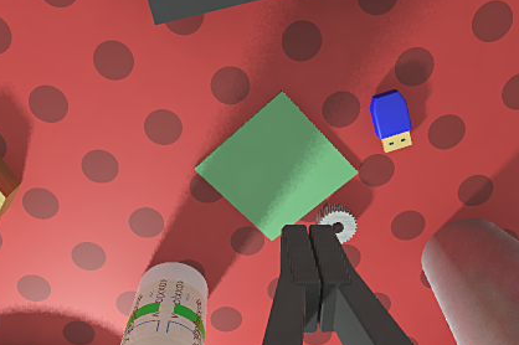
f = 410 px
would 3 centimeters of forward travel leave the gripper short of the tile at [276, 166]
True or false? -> True.
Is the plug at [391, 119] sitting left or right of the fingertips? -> Right.
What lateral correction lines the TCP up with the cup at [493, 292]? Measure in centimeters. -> Right: 8.9 centimeters.
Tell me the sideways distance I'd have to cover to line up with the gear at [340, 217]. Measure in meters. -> Right: 0.031 meters.
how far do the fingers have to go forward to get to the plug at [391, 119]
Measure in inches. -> About 2.7 inches.
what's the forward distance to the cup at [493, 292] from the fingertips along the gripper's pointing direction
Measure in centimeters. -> About 1.5 centimeters.
